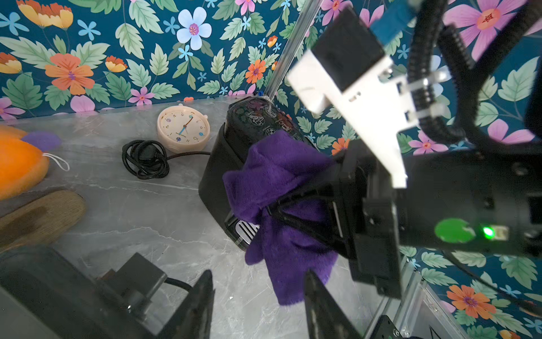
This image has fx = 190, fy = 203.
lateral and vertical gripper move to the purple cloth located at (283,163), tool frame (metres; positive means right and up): 0.017, 0.025
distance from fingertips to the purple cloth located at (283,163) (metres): 0.080
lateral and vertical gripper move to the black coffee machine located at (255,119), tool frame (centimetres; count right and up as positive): -1.1, 2.5
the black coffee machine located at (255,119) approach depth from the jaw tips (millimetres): 217
